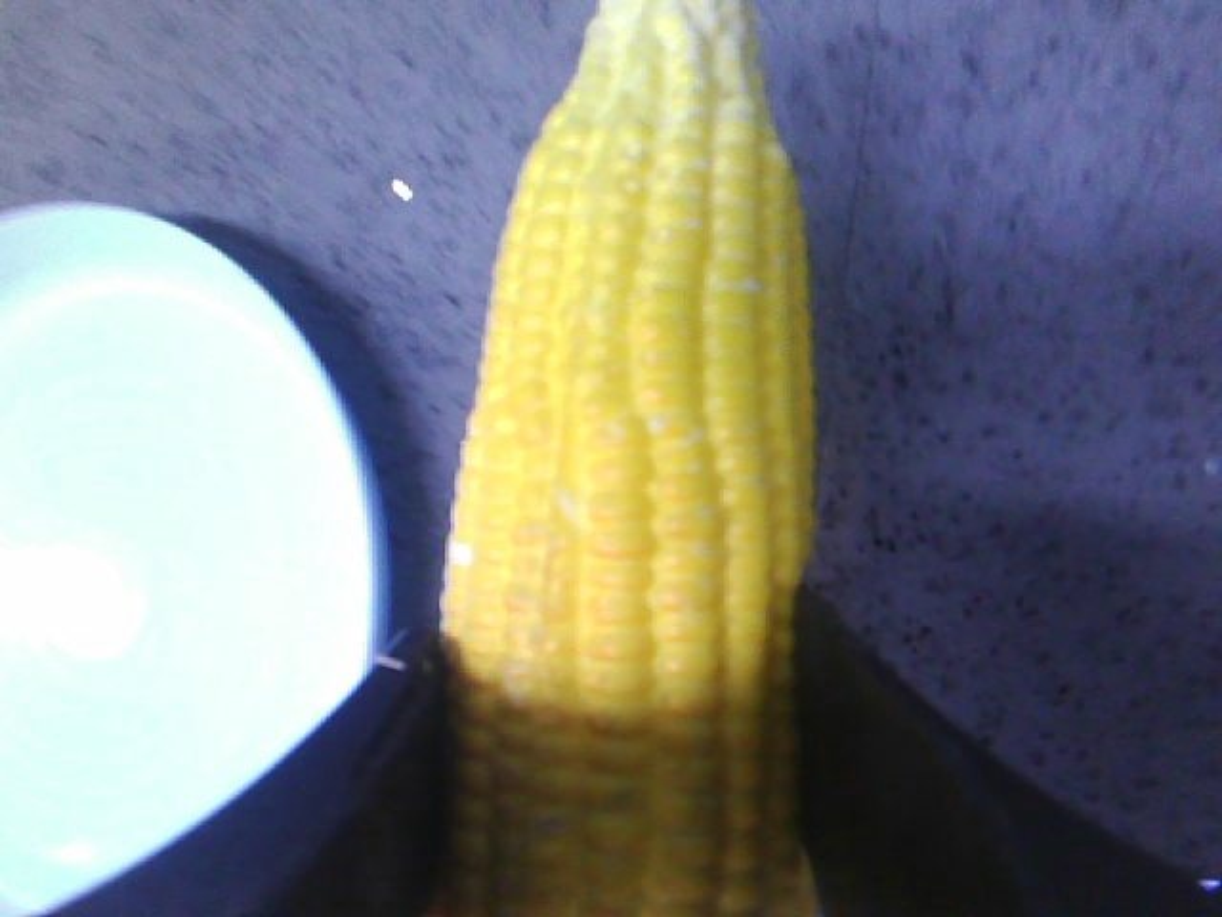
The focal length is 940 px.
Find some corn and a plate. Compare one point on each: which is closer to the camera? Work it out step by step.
Corn: at (631, 535), depth ≈ 9.6 cm
Plate: at (193, 568), depth ≈ 22.7 cm
Compare the depths: 9.6 < 22.7
Answer: corn
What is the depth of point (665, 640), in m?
0.09
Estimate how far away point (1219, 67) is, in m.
0.17
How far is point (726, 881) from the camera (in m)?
0.09
